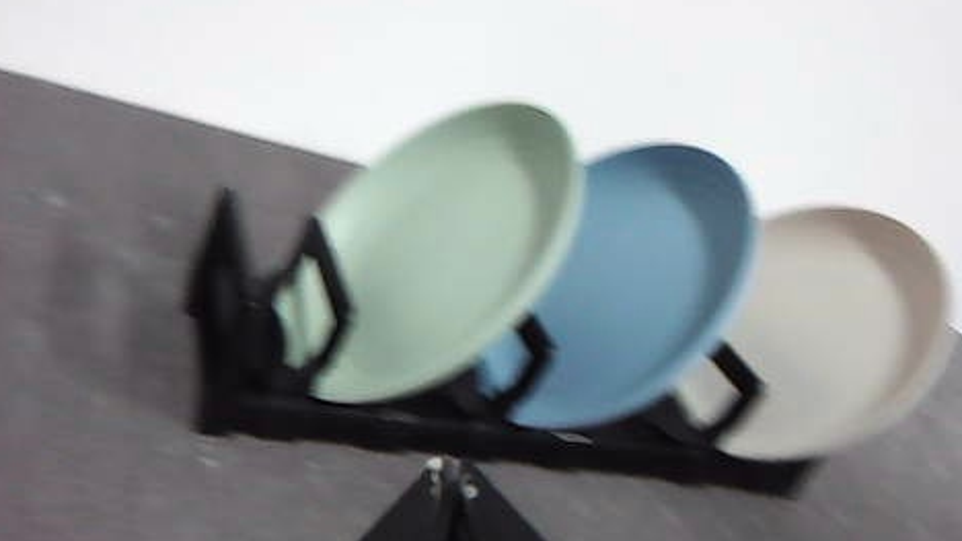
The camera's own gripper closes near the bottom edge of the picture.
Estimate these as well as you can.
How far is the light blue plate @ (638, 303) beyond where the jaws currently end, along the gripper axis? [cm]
40.7 cm in the pointing direction.
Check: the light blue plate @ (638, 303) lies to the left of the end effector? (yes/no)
No
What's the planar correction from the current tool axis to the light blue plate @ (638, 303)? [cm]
You'd move 10.8 cm right and 12.0 cm down.
